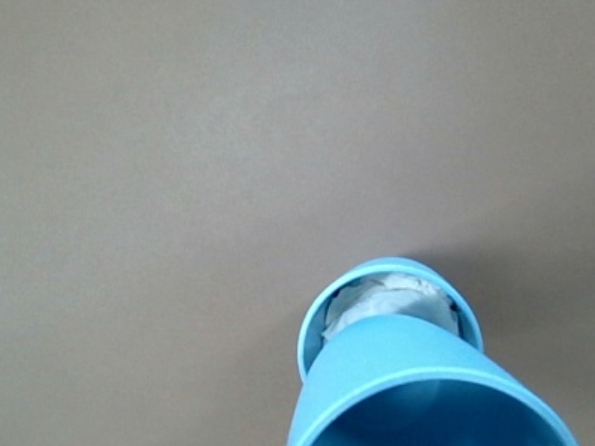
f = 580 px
What's the straight distance from the spot at (497, 343) over to the spot at (151, 12) in mm? Reply in plain English. Just about 284 mm.
How far back from the lens is the spot at (208, 104) in mm? Reply in plain English. Around 357 mm.
What's the range from the camera to the spot at (497, 343) in mm? Reply in plain English. It's 334 mm away.
For the spot at (87, 443) and the spot at (468, 359), whose distance to the camera is larger? Reply in plain English. The spot at (87, 443) is farther.
the depth at the spot at (217, 222) in mm? Reply in plain English. Depth: 361 mm.
